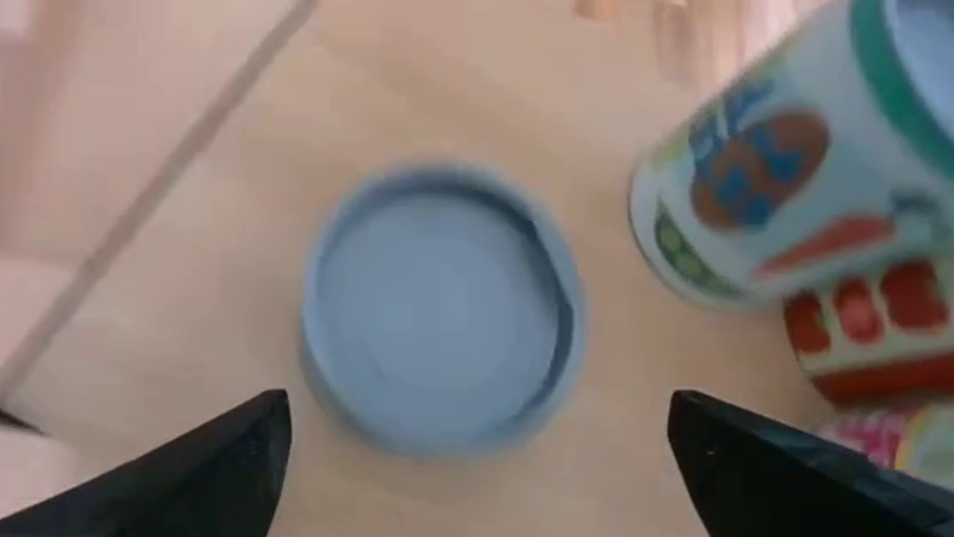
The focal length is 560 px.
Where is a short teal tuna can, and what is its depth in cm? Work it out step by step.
Position in the image: (440, 311)
Edge pixels: (442, 168), (442, 453)
Span in pixels = 453 - 168 = 285 px
Physical span: about 6.7 cm
Distance = focal length * physical span / span in pixels = 560 * 6.7 / 285 = 13.2 cm
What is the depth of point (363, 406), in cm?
12.3
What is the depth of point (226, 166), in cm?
15.3
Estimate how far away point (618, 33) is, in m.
0.266
